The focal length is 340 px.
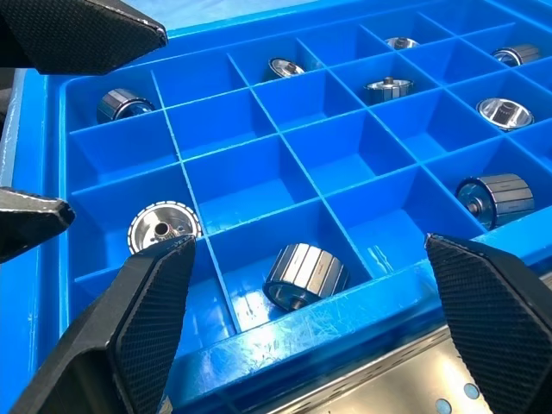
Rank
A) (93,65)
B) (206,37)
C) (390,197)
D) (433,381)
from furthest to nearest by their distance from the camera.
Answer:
1. (206,37)
2. (390,197)
3. (433,381)
4. (93,65)

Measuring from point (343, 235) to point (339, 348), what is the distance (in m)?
0.05

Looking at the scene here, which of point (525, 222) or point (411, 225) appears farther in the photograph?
point (411, 225)

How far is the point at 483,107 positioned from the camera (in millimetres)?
220

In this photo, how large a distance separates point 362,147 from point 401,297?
0.13 meters

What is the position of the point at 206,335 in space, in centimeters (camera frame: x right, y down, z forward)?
(-3.0, 6.0, 16.0)

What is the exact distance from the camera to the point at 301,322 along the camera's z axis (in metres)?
0.11

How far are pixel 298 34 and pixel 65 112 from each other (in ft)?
0.56

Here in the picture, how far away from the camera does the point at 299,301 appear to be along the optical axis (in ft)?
0.49

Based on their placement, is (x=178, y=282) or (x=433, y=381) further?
(x=433, y=381)

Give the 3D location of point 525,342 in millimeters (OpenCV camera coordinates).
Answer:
(48, 25, 64)

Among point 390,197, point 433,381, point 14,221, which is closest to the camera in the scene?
point 14,221

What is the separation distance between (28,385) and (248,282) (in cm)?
12.4

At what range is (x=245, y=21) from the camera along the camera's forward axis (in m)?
0.24

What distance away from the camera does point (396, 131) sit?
228 mm

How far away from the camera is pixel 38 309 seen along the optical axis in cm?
11.3

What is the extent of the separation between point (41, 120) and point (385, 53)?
0.22 meters

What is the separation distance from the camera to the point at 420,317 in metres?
0.12

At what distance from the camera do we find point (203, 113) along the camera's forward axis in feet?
0.72

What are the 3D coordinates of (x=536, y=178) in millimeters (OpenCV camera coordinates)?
(138, -15, 176)

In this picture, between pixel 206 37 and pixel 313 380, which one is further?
pixel 206 37

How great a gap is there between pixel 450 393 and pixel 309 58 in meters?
0.22

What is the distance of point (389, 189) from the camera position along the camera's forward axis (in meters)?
0.18
